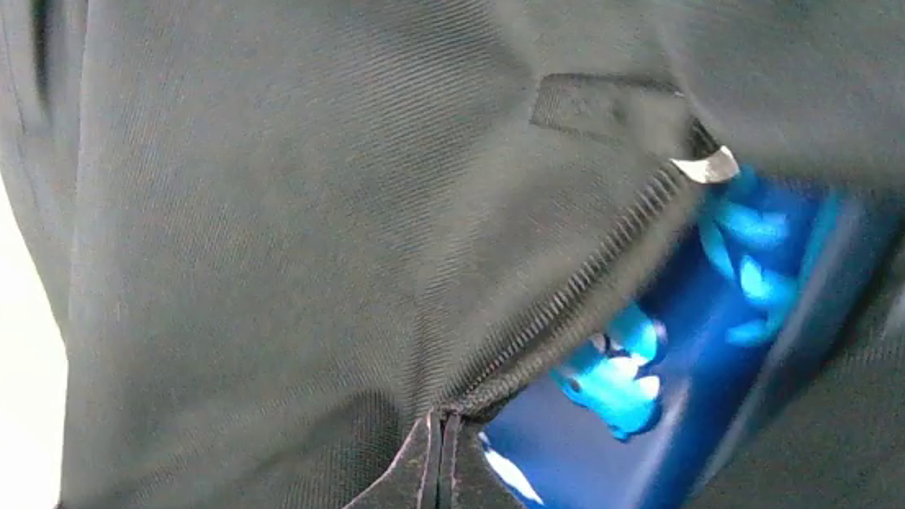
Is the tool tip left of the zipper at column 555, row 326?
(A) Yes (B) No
A
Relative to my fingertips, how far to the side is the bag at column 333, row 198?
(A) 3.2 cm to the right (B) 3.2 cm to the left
B
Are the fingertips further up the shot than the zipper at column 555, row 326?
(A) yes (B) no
B
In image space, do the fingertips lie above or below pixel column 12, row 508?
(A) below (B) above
B
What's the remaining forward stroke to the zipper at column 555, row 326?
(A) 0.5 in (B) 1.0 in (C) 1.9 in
A
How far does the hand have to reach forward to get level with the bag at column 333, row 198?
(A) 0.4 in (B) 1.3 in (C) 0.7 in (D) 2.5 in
D
